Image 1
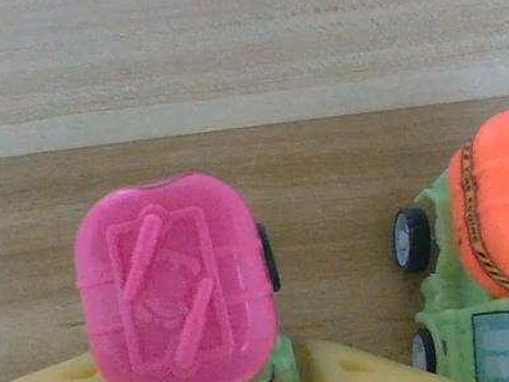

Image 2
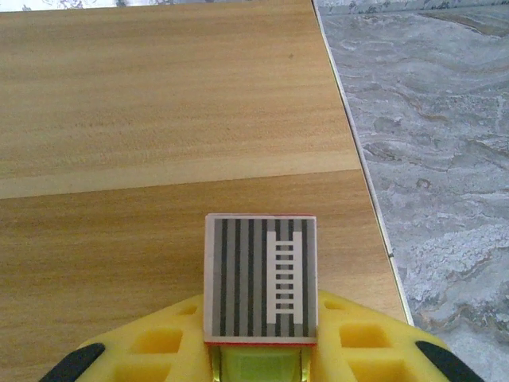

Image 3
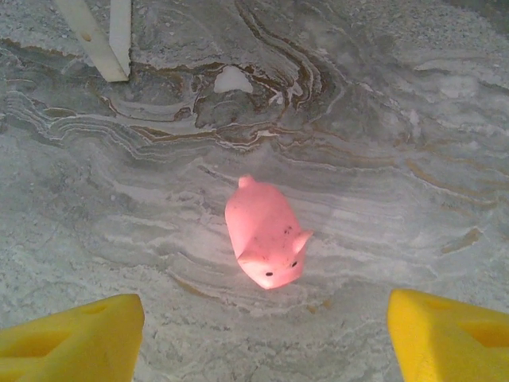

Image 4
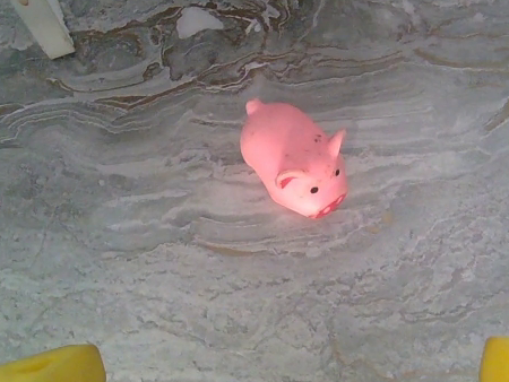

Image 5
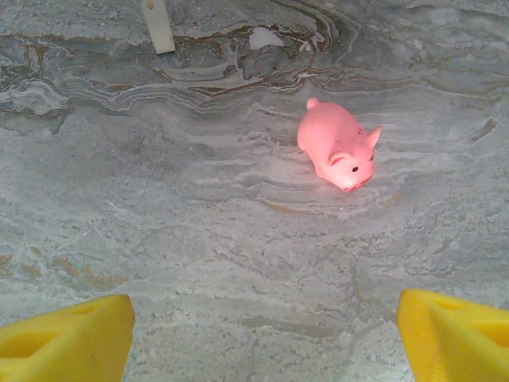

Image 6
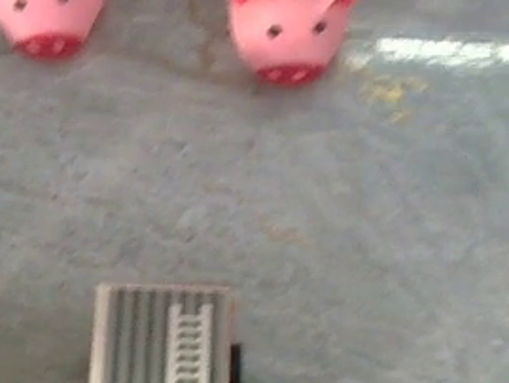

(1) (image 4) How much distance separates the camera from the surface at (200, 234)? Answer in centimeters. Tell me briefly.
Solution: Maybe 17.5 centimeters.
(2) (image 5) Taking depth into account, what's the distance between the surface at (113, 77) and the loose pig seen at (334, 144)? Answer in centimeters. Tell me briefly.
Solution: 13.3 centimeters
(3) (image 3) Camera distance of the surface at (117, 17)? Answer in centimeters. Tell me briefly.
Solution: It's 18.2 centimeters away.
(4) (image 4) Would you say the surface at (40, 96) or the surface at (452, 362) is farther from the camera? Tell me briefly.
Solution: The surface at (40, 96).
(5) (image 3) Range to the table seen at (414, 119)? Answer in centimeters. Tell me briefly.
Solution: I'd estimate 17.6 centimeters.
